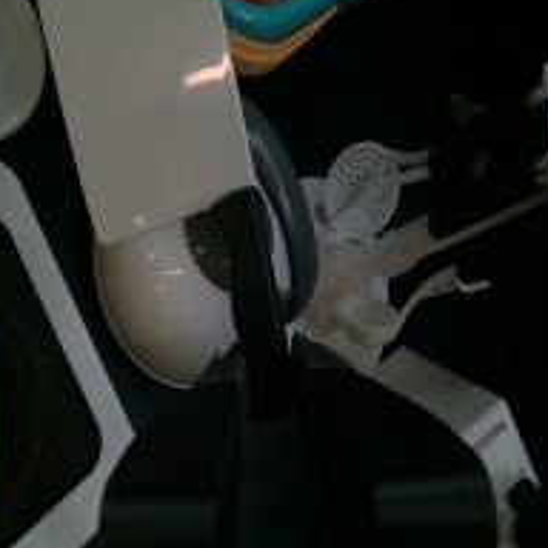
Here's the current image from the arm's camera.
<question>farther from camera: point (278, 500) or point (47, 543)?</question>
<answer>Point (278, 500).</answer>
<question>depth from camera for point (341, 295)
Give it in centimeters. A rough figure will do. Don't use digits.</question>
<answer>Thirty-four centimetres.</answer>
<question>Range to point (38, 281) in centimeters? A rough figure will do. Don't use digits.</question>
<answer>Twenty-three centimetres.</answer>
<question>Range to point (81, 529) in centimeters? A rough figure will do. Don't use digits.</question>
<answer>Twenty-two centimetres.</answer>
<question>how far away is point (341, 295) from point (164, 252)
Give it in centimeters. A rough figure will do. Don't use digits.</question>
<answer>Fifteen centimetres.</answer>
<question>What's the spatial distance between point (87, 266) and point (81, 529) in centimeters? A rough figure will do. Don't use digits.</question>
<answer>Twelve centimetres.</answer>
<question>Now find how far point (47, 543) is from point (278, 500). Give it in centimeters. A rough figure will do. Don't use digits.</question>
<answer>Seventeen centimetres.</answer>
<question>Could you estimate how far point (164, 252) is from the camera in centimeters? A rough figure will do. Don't use digits.</question>
<answer>Twenty-four centimetres.</answer>
